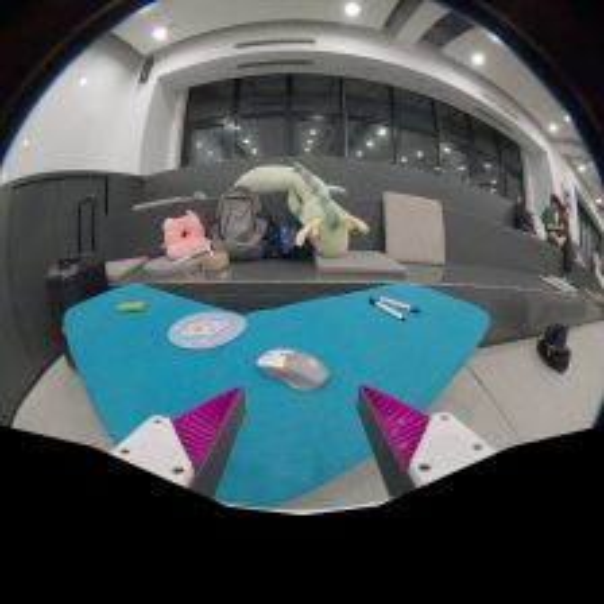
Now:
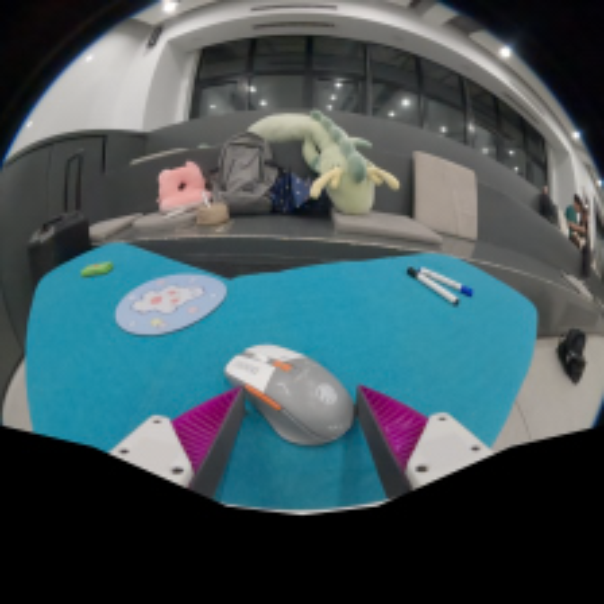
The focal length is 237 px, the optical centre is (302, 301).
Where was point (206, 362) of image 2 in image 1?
[245, 360]
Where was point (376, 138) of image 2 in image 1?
[350, 183]
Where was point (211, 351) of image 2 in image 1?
[246, 355]
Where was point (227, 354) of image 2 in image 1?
[256, 356]
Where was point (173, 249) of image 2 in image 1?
[188, 291]
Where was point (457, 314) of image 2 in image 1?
[405, 327]
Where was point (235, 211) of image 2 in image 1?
[234, 258]
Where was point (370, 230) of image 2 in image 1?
[346, 269]
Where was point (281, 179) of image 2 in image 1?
[271, 229]
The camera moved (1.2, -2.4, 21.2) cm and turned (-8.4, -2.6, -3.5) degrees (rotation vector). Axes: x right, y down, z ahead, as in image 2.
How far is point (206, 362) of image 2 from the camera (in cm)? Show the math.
Same point in image 1: (245, 360)
Lens distortion: too large to triangulate
Estimated depth ≈ 23.9 cm
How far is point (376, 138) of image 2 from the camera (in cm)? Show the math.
Same point in image 1: (350, 183)
Lens distortion: too large to triangulate
Estimated depth ≈ 145.9 cm
